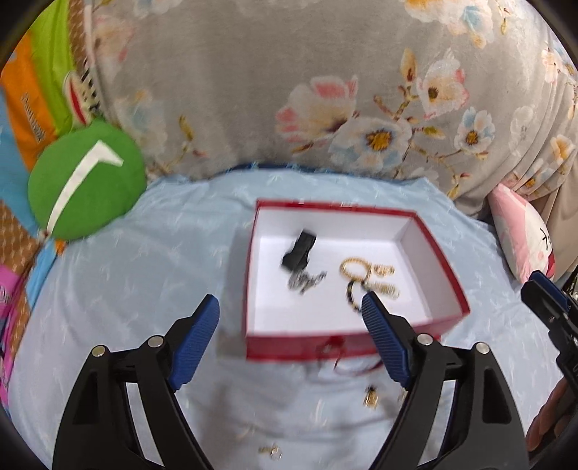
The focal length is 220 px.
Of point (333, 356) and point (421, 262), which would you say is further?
point (421, 262)

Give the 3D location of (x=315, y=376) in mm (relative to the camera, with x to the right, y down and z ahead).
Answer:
(36, 191, 253)

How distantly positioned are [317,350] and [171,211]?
42.0 centimetres

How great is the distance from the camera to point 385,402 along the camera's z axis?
221mm

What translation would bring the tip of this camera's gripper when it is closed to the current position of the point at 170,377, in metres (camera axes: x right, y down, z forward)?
(-0.040, 0.014, -0.074)

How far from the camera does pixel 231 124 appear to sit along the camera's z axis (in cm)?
45.7

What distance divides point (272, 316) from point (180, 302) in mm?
149

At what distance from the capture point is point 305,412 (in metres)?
0.214

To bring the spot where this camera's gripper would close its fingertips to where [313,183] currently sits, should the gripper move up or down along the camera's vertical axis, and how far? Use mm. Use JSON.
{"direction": "up", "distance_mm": 154}

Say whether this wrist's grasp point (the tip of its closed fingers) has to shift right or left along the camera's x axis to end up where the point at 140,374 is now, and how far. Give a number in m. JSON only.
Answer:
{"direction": "left", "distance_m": 0.049}

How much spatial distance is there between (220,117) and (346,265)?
420 millimetres

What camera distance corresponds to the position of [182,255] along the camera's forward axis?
387 mm

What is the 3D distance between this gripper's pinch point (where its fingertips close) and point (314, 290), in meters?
0.241

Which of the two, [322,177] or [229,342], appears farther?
[322,177]

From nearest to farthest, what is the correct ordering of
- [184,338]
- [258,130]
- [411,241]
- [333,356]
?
[184,338] < [333,356] < [411,241] < [258,130]

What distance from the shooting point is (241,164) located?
0.554m

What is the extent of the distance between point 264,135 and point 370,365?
510mm

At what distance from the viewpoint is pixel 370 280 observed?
381 mm

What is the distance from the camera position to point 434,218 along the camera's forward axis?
522 millimetres

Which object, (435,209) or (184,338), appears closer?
(184,338)

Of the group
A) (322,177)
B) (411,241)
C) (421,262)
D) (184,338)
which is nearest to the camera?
(184,338)

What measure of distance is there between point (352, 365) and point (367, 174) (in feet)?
1.623

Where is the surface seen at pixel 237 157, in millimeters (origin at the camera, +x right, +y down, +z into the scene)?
(-133, -198, 538)

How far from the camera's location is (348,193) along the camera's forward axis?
51.5 cm

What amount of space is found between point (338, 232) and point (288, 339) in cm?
26.9

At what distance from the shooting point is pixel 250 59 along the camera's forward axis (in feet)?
1.089

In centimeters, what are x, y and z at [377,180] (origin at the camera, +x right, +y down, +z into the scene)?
(24.4, -14.8, 56.6)
